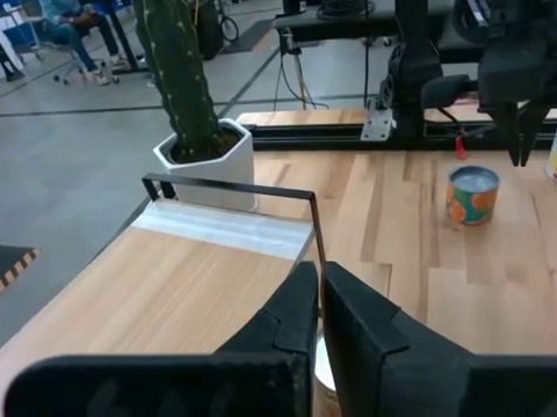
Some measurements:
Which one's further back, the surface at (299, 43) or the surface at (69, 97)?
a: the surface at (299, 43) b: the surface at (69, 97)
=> b
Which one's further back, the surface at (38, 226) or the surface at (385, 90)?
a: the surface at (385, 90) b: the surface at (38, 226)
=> b
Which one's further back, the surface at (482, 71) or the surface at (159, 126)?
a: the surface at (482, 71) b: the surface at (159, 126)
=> b
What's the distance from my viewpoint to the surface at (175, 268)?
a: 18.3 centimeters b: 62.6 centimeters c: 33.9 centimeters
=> c
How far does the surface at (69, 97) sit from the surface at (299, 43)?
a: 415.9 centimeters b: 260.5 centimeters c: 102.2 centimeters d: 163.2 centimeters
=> a
